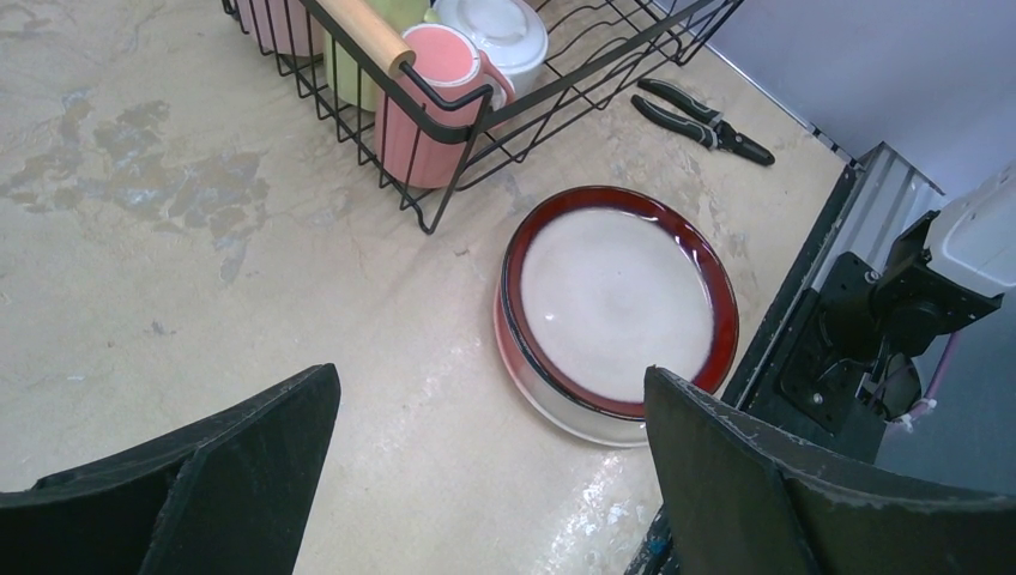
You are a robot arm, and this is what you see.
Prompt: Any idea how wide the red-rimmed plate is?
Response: 7.9 inches

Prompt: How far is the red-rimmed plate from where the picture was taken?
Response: 17.0 inches

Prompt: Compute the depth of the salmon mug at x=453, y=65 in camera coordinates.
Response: 13.7 inches

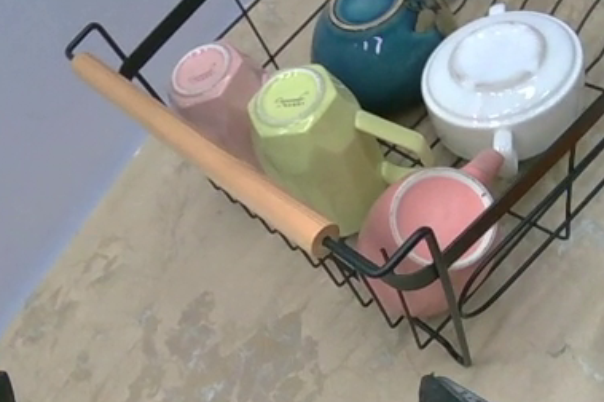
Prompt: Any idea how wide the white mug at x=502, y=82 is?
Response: 4.1 inches

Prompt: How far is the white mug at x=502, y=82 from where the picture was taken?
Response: 18.0 inches

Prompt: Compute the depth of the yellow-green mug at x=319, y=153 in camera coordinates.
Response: 17.5 inches

